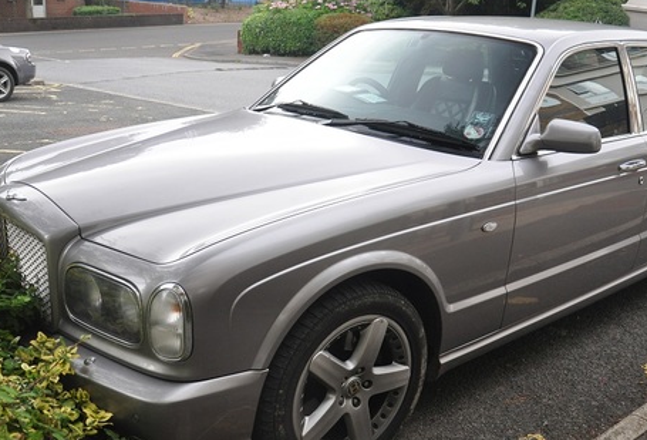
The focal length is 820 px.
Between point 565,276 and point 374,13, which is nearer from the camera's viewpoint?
point 565,276

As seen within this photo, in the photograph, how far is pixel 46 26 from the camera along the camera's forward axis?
123 ft

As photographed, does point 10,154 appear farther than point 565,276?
Yes

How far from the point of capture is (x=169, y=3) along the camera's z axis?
50630mm

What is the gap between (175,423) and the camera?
8.48 ft

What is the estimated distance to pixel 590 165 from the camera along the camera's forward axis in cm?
393

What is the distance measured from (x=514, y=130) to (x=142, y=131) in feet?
5.97

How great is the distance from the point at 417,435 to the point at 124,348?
4.61 ft

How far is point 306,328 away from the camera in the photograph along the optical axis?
2.84m

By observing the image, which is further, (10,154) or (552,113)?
(10,154)

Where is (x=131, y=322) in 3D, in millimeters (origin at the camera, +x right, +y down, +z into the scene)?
(-622, 332, 2680)

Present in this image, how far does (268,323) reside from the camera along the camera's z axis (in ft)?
8.90

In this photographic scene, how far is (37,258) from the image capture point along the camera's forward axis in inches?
118

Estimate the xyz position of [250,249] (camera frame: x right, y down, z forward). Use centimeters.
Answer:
(-24, 10, 269)

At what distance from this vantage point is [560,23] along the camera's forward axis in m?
4.66

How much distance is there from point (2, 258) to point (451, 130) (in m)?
2.00

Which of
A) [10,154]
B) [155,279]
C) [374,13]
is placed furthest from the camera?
[374,13]

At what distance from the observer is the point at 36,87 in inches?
646

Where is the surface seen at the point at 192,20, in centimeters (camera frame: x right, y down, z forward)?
(-749, -1140, 4696)

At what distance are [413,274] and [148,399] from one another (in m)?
1.12

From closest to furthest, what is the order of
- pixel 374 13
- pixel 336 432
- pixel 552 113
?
pixel 336 432 → pixel 552 113 → pixel 374 13

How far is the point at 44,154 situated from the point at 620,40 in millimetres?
3052

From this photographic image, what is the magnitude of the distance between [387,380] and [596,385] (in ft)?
4.62
